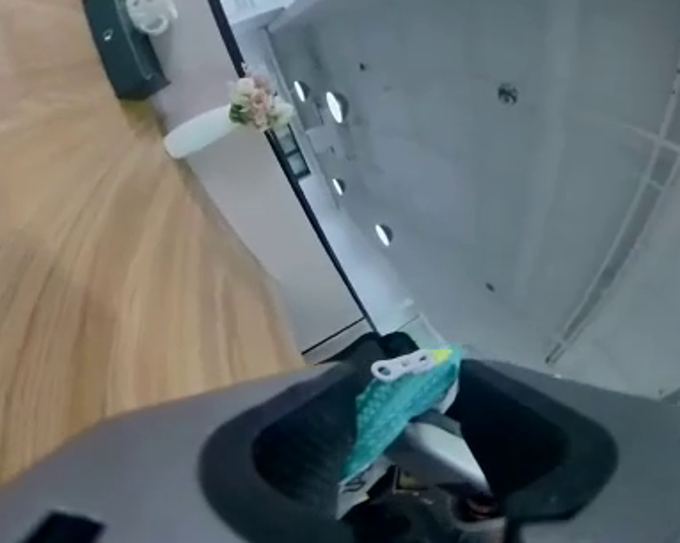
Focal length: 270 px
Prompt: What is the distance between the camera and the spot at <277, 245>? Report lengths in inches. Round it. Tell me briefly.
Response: Close to 39 inches.

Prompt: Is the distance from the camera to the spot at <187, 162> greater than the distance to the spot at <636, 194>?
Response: no

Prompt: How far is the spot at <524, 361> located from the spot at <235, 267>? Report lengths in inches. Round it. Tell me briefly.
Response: 201 inches or so.

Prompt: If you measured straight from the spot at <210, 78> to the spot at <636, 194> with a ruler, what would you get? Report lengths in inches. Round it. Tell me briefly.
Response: Straight line: 114 inches.

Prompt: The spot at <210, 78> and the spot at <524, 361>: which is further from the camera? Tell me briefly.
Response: That's the spot at <524, 361>.

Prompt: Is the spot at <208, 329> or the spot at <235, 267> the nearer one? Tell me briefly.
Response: The spot at <208, 329> is closest.

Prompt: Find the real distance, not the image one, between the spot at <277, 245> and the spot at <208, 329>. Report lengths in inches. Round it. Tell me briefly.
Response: It's about 23 inches.

